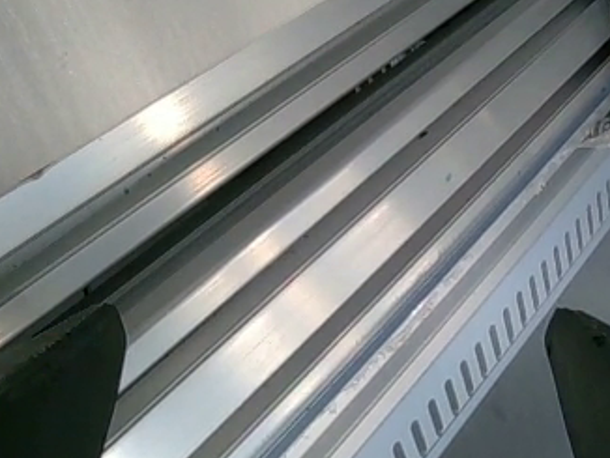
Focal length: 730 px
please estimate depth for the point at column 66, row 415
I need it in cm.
about 12.1 cm
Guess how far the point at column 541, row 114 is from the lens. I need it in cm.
about 29.7 cm
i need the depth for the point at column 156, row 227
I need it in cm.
about 18.6 cm
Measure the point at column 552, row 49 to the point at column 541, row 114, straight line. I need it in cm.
about 2.7 cm
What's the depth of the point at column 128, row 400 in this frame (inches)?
about 6.9 in
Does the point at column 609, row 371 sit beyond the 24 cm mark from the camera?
nope
